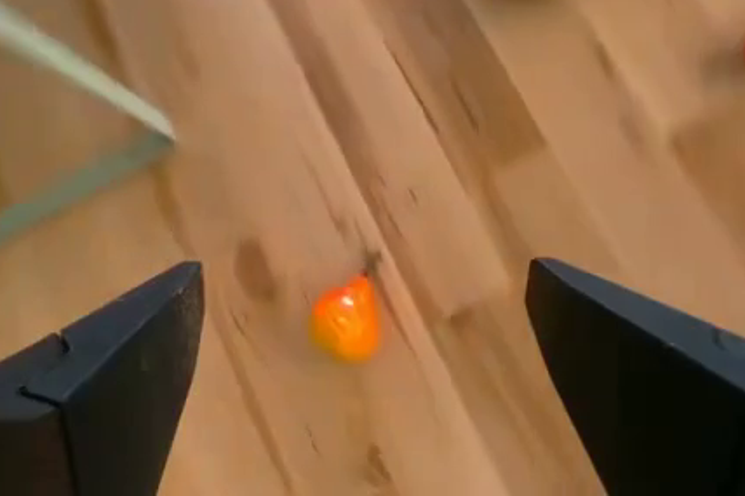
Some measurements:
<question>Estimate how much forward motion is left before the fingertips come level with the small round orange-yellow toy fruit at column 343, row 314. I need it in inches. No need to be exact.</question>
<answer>roughly 4 inches</answer>
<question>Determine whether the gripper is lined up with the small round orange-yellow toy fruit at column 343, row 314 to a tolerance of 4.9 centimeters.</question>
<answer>no</answer>
